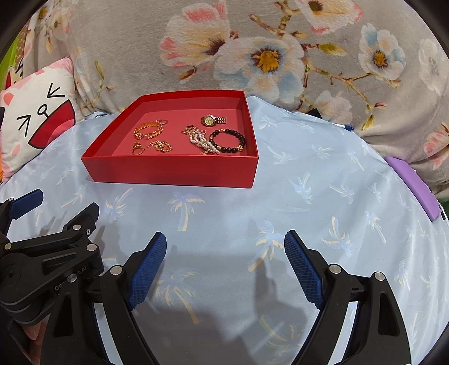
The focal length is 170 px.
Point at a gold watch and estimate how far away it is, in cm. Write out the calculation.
Pixel: (209, 121)
Opposite edges: (201, 120), (226, 120)
Size in the image = 226 − 201 = 25 px
Real size ≈ 4.8 cm
Depth = focal length × real size / size in the image = 170 × 4.8 / 25 = 32.6 cm
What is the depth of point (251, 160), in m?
0.185
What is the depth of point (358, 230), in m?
0.169
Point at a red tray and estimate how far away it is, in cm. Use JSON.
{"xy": [109, 160], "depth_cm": 18.2}
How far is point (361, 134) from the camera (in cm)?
36.5
